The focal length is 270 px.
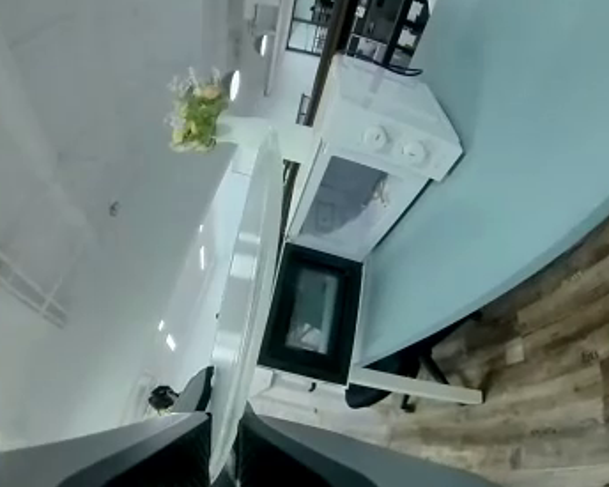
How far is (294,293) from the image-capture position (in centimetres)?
68.5

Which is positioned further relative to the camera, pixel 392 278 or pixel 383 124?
pixel 392 278

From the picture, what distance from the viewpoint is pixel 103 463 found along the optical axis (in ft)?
0.142

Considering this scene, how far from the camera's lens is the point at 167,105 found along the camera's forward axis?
3233 mm

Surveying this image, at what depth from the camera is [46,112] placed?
1630 millimetres

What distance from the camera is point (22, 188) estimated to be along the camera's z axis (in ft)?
5.132

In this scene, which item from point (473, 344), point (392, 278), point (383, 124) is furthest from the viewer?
point (473, 344)

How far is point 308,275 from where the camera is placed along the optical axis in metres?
0.722

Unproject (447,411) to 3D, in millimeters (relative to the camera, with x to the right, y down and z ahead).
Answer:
(754, 784, 1162)

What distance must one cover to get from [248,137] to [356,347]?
0.574 metres

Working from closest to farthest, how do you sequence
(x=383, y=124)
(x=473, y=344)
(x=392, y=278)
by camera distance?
(x=383, y=124), (x=392, y=278), (x=473, y=344)

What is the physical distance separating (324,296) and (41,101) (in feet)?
9.014

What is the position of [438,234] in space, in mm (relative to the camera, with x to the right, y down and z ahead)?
(242, -21, 492)

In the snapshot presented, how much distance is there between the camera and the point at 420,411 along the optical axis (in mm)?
1350

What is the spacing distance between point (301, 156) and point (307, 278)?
30.7cm

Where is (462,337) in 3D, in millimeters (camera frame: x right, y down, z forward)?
(799, 423, 1246)

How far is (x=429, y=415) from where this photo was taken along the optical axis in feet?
4.191

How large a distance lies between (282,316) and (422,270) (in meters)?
0.331

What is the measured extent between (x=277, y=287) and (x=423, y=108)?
498mm

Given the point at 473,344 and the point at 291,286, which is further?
the point at 473,344

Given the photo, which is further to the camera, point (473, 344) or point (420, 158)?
point (473, 344)

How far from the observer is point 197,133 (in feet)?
1.944

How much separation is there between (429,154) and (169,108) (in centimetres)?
386.9
